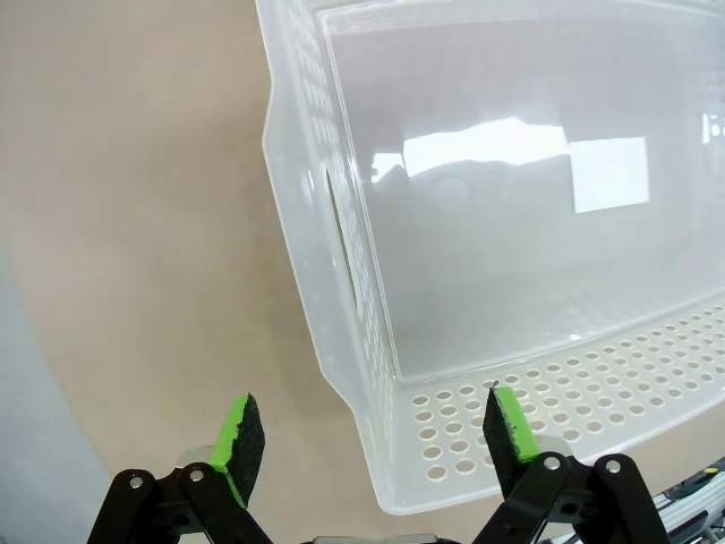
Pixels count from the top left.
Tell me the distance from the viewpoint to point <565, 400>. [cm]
17.3 cm.
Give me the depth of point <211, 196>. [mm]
180 mm.
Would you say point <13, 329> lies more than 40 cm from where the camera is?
No.
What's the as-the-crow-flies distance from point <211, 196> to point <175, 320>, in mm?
69 mm.
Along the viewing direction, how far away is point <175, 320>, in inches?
7.9 in.
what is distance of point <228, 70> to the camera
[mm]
162 mm.
